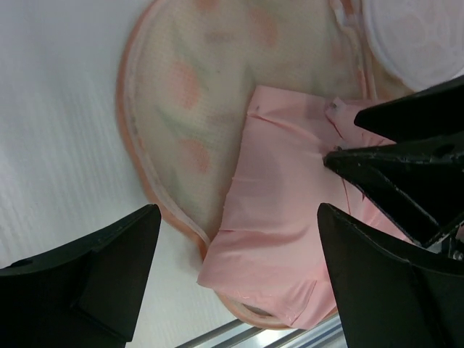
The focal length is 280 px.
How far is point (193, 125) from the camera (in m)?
0.190
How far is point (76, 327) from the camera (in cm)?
7.5
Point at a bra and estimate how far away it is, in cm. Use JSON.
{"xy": [275, 240], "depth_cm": 20.1}
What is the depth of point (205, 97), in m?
0.189
